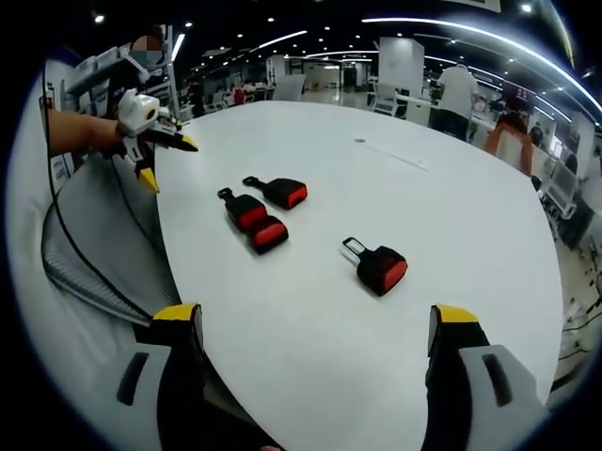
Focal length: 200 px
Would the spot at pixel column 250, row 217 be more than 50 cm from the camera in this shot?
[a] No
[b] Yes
[a]

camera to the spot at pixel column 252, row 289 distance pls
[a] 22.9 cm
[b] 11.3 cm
[a]

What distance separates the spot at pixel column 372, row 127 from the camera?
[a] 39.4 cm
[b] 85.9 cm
[b]

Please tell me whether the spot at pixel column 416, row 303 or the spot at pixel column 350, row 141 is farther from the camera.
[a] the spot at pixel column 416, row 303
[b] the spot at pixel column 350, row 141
[b]

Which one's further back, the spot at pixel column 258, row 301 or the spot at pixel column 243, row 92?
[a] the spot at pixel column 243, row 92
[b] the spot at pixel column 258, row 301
[a]

